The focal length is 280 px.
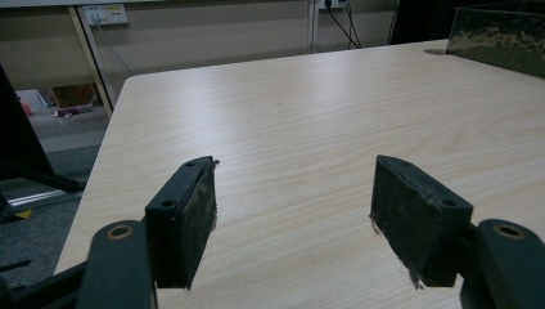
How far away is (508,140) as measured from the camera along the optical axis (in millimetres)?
262

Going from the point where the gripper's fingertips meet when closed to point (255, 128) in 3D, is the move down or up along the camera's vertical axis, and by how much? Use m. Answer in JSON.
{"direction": "up", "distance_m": 0.035}

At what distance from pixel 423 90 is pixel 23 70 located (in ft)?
5.45

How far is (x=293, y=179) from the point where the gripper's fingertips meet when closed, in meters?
0.10

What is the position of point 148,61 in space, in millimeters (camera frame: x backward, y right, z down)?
(-1436, -643, -483)

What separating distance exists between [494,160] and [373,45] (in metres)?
1.77

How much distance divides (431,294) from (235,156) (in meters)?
0.17

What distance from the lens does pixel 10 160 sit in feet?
3.30

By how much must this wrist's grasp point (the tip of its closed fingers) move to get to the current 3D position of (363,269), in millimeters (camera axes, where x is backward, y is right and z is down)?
(-37, 39, 55)

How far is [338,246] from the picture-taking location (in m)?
0.16

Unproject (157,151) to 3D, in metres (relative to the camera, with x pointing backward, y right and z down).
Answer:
(-0.254, -0.105, -0.003)

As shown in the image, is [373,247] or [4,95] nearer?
[373,247]

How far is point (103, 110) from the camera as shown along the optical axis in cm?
180.9

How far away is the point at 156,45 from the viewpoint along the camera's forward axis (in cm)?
140.9

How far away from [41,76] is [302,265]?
166.9cm

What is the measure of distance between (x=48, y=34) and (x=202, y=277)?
62.29 inches

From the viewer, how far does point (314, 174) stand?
22.1 centimetres

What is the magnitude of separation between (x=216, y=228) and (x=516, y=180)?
226 mm

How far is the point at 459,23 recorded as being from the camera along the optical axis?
0.49 metres

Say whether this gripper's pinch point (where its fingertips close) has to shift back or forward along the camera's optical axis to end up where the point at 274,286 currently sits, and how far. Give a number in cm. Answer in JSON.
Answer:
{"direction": "forward", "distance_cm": 3.0}

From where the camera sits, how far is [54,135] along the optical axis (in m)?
1.62

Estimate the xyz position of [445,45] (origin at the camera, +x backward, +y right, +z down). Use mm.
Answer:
(-586, 366, -230)

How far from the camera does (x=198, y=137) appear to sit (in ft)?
0.90

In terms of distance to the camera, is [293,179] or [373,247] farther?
[293,179]

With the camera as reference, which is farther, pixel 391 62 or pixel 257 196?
pixel 391 62

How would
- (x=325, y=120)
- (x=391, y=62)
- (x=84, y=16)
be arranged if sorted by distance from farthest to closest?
1. (x=84, y=16)
2. (x=391, y=62)
3. (x=325, y=120)

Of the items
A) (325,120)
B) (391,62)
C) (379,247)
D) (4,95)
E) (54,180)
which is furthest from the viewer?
(54,180)
